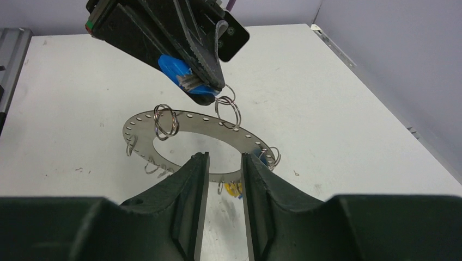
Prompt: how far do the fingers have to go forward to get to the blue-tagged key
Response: 7mm

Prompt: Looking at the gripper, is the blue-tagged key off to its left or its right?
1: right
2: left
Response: 2

